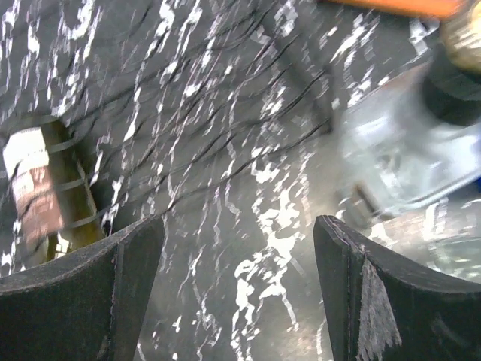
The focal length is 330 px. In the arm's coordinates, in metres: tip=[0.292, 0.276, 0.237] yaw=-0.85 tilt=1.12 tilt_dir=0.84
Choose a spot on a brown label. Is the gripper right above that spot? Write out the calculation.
Brown label: at (35, 195)
Spot straight below the gripper: (295, 245)
Offset right in the image ≈ -0.265 m
Offset up in the image ≈ 0.052 m
Image right, in the arm's axes = (cos(yaw), sin(yaw)) = (cos(-0.85), sin(-0.85)) = (0.660, -0.751)
Image up, in the arm's axes = (-sin(yaw), cos(yaw)) = (0.751, 0.660)
Move = offset right × image right + offset up × image up = -0.265 × (0.660, -0.751) + 0.052 × (0.751, 0.660) = (-0.136, 0.233) m
New position = tip + move = (0.292, 0.276) + (-0.136, 0.233) = (0.156, 0.509) m
Length of the move = √((-0.136)² + 0.233²) = 0.270 m
Lined up (within 0.02 m)? 0.270 ≥ 0.02, so no
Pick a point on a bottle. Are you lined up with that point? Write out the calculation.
Bottle: at (62, 229)
Spot straight below the gripper: (295, 245)
Offset right in the image ≈ -0.237 m
Offset up in the image ≈ 0.017 m
Image right, in the arm's axes = (cos(yaw), sin(yaw)) = (cos(-0.85), sin(-0.85)) = (0.660, -0.751)
Image up, in the arm's axes = (-sin(yaw), cos(yaw)) = (0.751, 0.660)
Move = offset right × image right + offset up × image up = -0.237 × (0.660, -0.751) + 0.017 × (0.751, 0.660) = (-0.144, 0.189) m
New position = tip + move = (0.292, 0.276) + (-0.144, 0.189) = (0.148, 0.465) m
Length of the move = √((-0.144)² + 0.189²) = 0.238 m
Lined up (within 0.02 m)? 0.238 ≥ 0.02, so no
